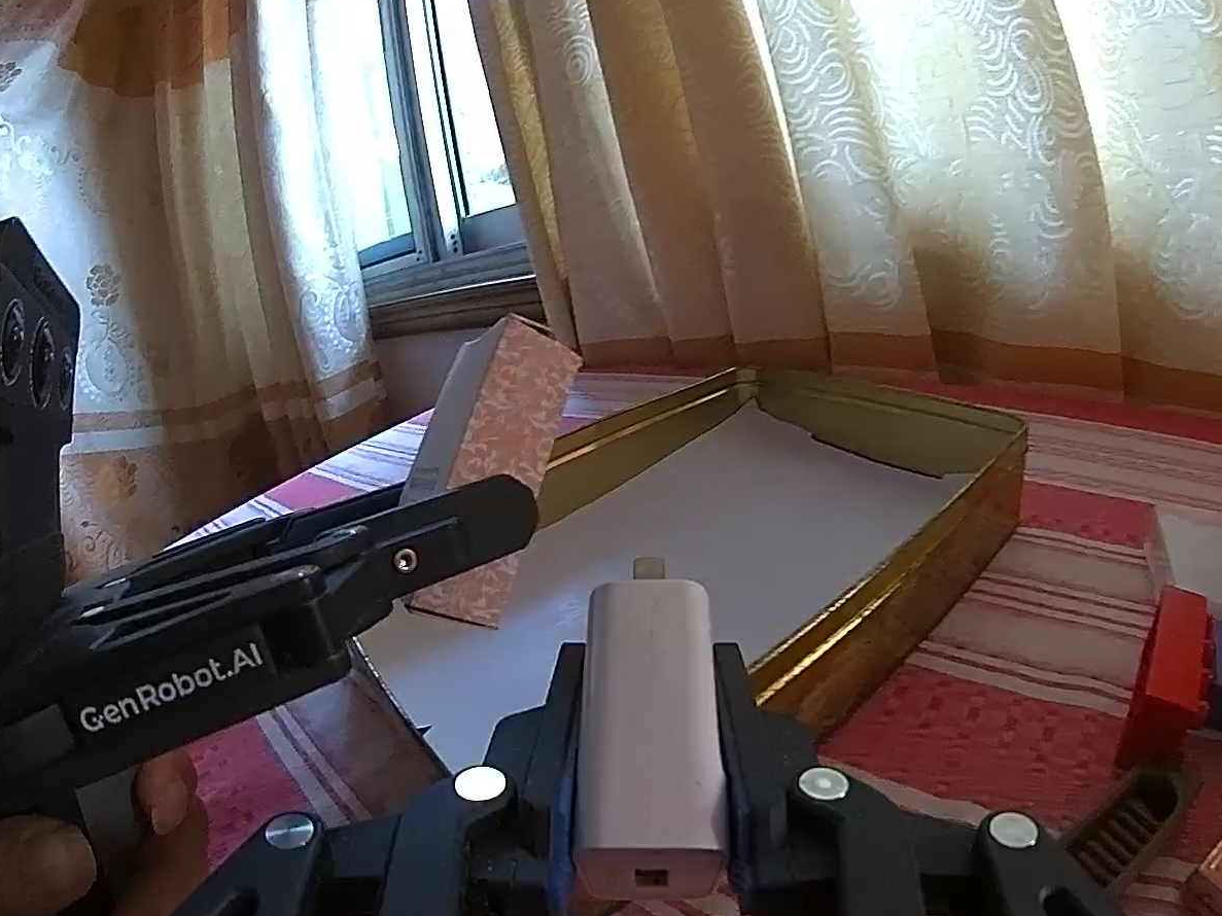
Input: From where this photo was taken, how far away is the shallow gold tin tray at (903, 583)? Use cm.
Output: 19.0
Input: From where this photo was taken, how far away is the pale pink charger at (653, 728)? Use cm.
Output: 8.5
Input: the pale pink charger at (653, 728) how wide
Use cm.
Output: 2.0
Input: Measure the pale pink charger at (653, 728) to the shallow gold tin tray at (903, 583), straight line. Use cm.
Output: 13.3
